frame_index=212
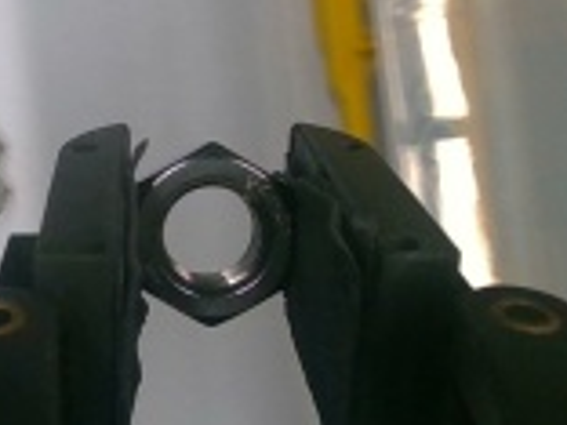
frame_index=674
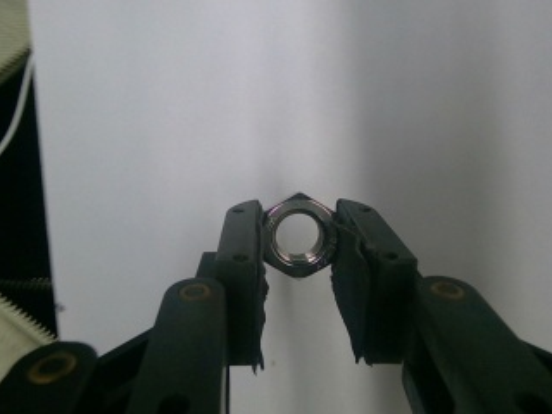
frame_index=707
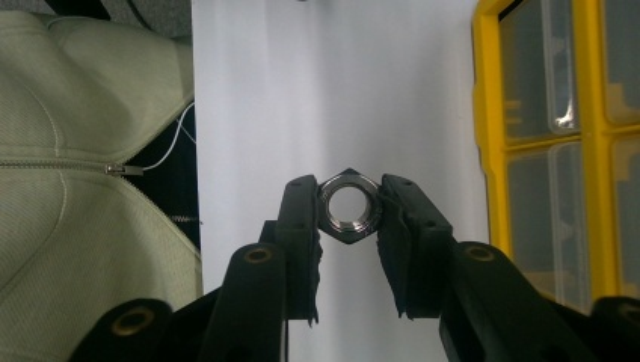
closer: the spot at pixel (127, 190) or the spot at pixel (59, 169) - the spot at pixel (59, 169)
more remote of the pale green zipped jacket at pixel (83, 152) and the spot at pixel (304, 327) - the spot at pixel (304, 327)
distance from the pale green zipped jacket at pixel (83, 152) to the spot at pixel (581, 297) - 37.1 cm
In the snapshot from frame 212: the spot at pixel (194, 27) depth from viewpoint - 38.3 cm
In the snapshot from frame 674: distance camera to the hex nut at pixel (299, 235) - 12.6 cm
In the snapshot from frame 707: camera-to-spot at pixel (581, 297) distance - 21.1 cm
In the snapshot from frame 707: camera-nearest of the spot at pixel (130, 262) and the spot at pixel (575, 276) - the spot at pixel (575, 276)
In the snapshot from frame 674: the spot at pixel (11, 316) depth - 15.2 cm
